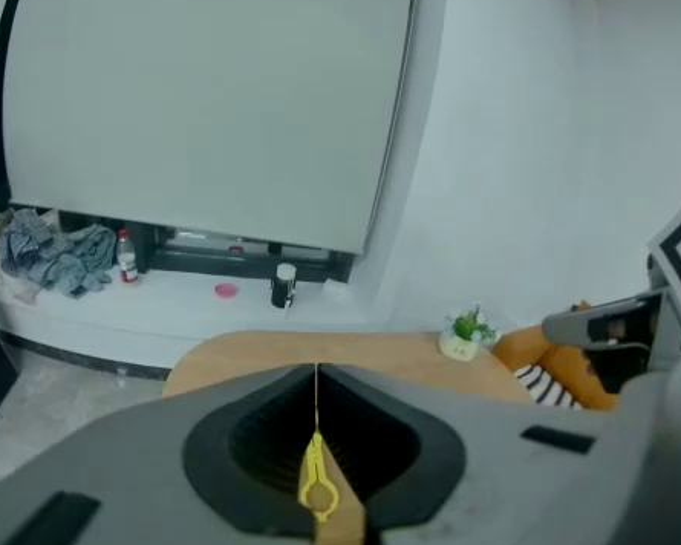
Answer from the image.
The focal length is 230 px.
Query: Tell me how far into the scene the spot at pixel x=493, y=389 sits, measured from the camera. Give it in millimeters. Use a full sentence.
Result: The camera is separated from the spot at pixel x=493, y=389 by 615 mm.
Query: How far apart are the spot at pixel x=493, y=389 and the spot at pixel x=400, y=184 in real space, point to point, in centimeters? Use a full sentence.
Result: In the real scene, the spot at pixel x=493, y=389 and the spot at pixel x=400, y=184 are separated by 71.1 cm, point to point.
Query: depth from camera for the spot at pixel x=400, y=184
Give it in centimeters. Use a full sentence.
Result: The range from the camera to the spot at pixel x=400, y=184 is 73.7 cm.
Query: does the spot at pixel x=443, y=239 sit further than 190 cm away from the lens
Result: No
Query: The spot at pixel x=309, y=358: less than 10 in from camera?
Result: No
